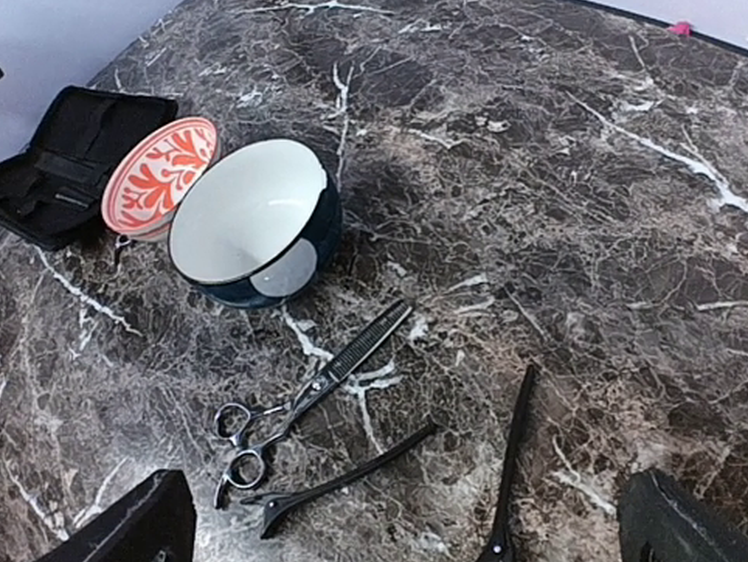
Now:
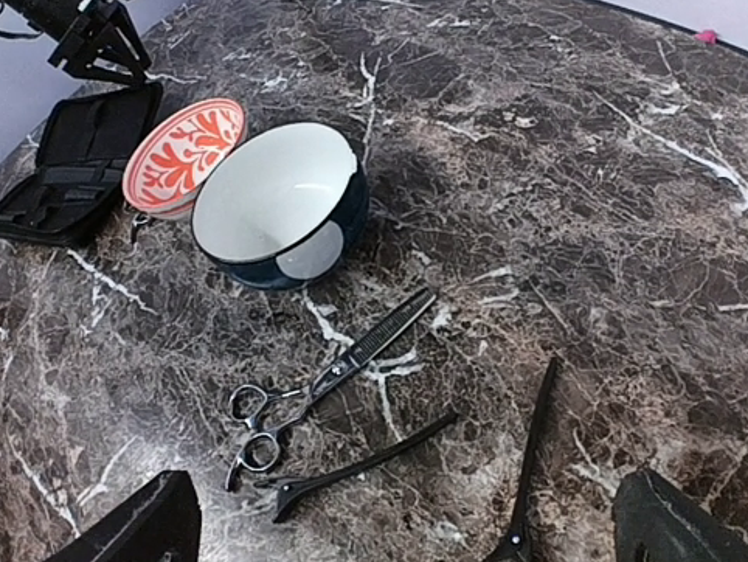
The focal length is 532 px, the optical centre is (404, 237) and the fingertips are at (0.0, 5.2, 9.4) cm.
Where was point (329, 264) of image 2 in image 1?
[304, 281]
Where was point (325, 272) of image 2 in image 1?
[301, 288]
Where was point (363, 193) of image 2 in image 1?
[336, 207]
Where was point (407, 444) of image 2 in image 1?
[388, 456]
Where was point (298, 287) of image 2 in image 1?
[277, 304]
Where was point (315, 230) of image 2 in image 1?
[288, 248]
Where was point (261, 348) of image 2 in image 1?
[243, 366]
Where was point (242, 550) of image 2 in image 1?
out of view
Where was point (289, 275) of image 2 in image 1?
[265, 294]
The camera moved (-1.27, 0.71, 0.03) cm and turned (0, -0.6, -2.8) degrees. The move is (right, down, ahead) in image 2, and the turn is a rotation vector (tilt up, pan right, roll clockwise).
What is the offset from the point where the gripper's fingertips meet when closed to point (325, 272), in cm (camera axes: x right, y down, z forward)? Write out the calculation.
Same point in image 1: (301, 288)
Lens distortion: small
With the camera's turn undone = (301, 288) rotated by (0, 0.6, 2.8) degrees = (304, 283)
Disparity in x = 304 - 325 = -21 px
Pixels from centre = 304 - 404 = -100 px
Depth = (focal length · move right - pixels from centre · move ahead) / disparity = (532 · (-1.27) - (-100) · 0.03) / (-21) = (-675.64 - (-3)) / (-21) = -672.64 / (-21) = 32.0 cm
Right of the camera = (x - centre x) · depth / focal length = (325 - 404) · 32.0 / 532 = -4.8 cm
Down from the camera = (y - centre y) · depth / focal length = (272 - 237) · 32.0 / 532 = 2.1 cm
From the fingertips = (right, down, depth) - fingertips = (-4.8, 2.1, 32.0) - (0.0, 5.2, 9.4) = (-4.8, -3.1, 22.6) cm
If I closed now, would that point be between the fingertips? no
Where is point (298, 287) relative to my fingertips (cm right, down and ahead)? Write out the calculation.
Same point in image 1: (277, 304)
Lens distortion: too large to triangulate
Depth by eye ≈ 32.0 cm
Right of the camera ≈ -6.5 cm
Down from the camera ≈ 3.1 cm
From the fingertips = (right, down, depth) - fingertips = (-6.5, 3.1, 32.0) - (0.0, 5.2, 9.4) = (-6.5, -2.1, 22.6) cm
If I closed now, would that point be between the fingertips? no
